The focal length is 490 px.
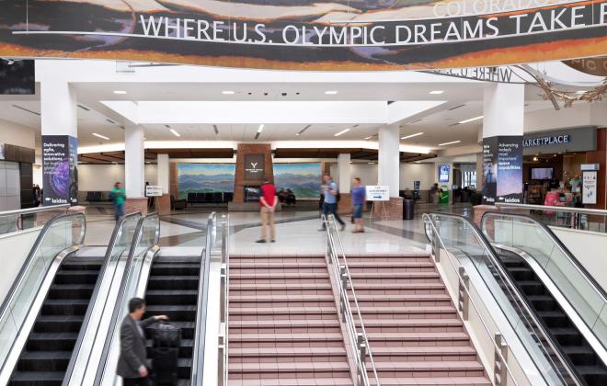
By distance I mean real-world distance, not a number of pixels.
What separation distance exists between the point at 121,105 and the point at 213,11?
8896mm

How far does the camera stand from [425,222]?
34.3 ft

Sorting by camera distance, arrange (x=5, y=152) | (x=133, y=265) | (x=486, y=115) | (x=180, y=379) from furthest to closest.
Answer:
(x=5, y=152) → (x=486, y=115) → (x=133, y=265) → (x=180, y=379)

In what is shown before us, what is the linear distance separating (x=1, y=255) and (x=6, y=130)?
470 inches

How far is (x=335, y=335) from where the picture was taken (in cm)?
765

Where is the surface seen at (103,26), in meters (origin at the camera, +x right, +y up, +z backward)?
(-2.96, 2.47, -7.31)

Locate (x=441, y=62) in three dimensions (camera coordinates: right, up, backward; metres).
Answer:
(2.16, 2.03, -7.72)

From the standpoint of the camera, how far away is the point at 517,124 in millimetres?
10945

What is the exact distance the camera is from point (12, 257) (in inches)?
304

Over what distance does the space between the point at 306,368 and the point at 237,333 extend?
132cm

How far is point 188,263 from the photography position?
9.08 meters

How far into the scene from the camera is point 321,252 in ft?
32.2

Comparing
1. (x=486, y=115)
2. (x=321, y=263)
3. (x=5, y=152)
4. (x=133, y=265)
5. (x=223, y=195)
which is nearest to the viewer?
(x=133, y=265)

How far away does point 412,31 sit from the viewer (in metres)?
7.82

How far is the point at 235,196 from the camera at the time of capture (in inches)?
955

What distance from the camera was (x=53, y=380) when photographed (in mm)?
6305

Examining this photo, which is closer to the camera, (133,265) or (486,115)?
(133,265)

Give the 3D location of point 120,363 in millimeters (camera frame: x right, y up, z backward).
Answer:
(-1813, -1686, -4887)

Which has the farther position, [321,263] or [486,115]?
[486,115]

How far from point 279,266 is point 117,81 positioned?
17.3 ft

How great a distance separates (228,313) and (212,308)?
0.76 m

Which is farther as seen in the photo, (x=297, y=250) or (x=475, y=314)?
(x=297, y=250)

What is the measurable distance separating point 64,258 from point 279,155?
1934cm
